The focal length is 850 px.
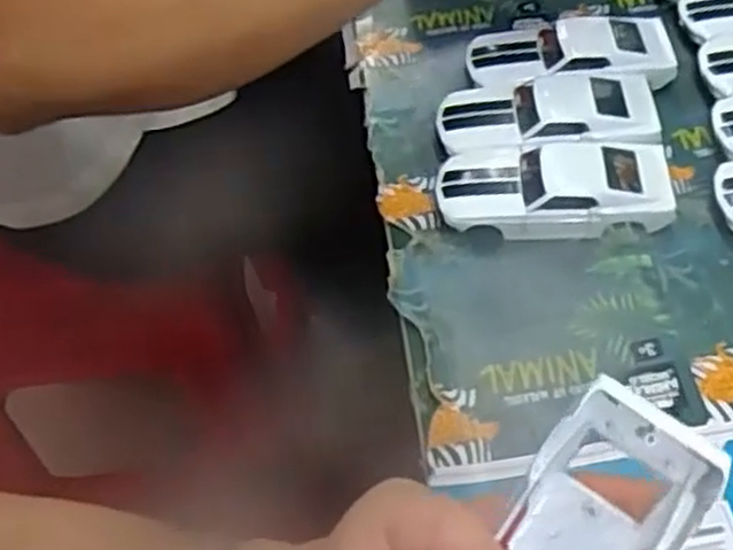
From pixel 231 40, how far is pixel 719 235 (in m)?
0.283

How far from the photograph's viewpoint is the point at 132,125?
0.622 metres

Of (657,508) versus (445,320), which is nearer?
(657,508)

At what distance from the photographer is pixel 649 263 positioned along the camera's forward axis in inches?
17.88

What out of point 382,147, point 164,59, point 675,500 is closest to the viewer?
point 675,500

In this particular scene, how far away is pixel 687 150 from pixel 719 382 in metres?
0.157

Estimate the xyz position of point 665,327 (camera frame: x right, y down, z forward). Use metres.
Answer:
(0.155, 0.027, 0.432)

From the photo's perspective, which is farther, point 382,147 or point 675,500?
point 382,147

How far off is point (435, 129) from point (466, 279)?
10.1 centimetres

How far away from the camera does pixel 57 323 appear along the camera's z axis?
32.37 inches

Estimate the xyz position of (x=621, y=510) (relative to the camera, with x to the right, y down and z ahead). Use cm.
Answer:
(8.8, 8.1, 29.6)

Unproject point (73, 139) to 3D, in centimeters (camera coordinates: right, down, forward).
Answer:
(-19.7, -9.3, 60.1)

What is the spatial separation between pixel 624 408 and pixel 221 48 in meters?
0.267

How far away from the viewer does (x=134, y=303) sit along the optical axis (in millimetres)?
823

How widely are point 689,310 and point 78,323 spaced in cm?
58.0

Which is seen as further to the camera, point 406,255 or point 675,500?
point 406,255

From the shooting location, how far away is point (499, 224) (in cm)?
46.7

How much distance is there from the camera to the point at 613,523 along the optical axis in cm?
29.8

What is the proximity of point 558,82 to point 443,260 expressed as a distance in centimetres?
14.0

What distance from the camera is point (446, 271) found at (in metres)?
0.469

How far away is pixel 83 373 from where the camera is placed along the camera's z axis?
847 mm

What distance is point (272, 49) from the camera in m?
0.447

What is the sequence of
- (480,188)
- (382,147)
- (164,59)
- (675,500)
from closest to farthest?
1. (675,500)
2. (164,59)
3. (480,188)
4. (382,147)
